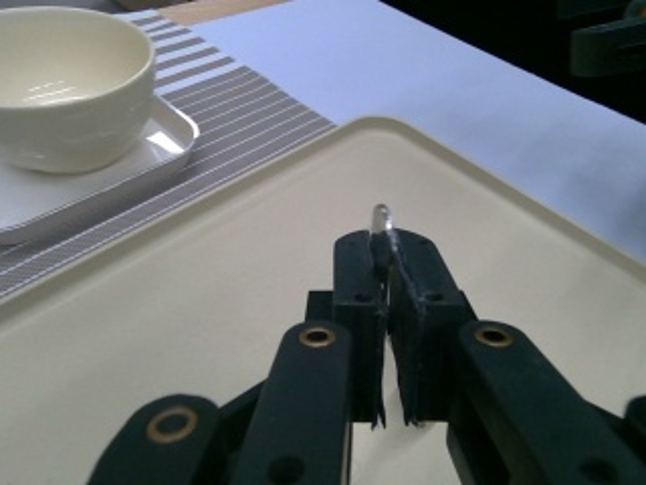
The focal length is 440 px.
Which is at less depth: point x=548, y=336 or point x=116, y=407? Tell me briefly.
Point x=116, y=407, by the look of it.
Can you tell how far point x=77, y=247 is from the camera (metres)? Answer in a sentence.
The camera is 0.249 metres from point x=77, y=247.
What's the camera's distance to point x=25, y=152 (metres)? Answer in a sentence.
That's 0.245 metres.
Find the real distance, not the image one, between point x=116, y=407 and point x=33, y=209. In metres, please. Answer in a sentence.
It comes to 0.140 metres.
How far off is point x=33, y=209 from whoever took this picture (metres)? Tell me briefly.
Maybe 0.262 metres.
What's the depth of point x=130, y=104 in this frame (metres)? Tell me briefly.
Depth: 0.257 metres.
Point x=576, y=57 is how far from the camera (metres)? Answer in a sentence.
It's 0.225 metres away.
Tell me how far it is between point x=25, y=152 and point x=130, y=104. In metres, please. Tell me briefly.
Roughly 0.062 metres in a straight line.
